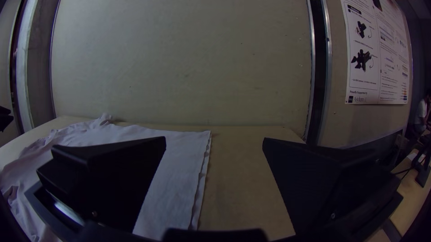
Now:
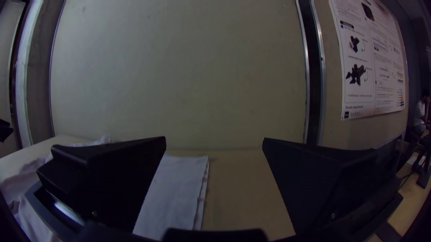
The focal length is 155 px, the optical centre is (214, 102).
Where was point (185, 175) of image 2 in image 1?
[186, 150]
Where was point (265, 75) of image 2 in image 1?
[270, 51]
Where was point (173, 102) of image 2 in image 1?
[175, 77]
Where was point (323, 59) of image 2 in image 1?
[329, 40]
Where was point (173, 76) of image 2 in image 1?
[176, 50]
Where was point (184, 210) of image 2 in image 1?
[184, 187]
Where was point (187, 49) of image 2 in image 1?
[191, 23]
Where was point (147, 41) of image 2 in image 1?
[149, 16]
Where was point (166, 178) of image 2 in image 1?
[167, 153]
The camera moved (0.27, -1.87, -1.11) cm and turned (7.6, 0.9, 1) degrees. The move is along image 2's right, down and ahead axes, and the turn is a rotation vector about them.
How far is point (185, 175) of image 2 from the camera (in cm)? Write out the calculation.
Match in image 1: (186, 150)
Lens distortion: too large to triangulate
Estimated depth: about 37.6 cm
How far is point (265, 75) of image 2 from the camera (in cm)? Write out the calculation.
Match in image 1: (270, 51)
Lens distortion: too large to triangulate
Estimated depth: about 55.6 cm
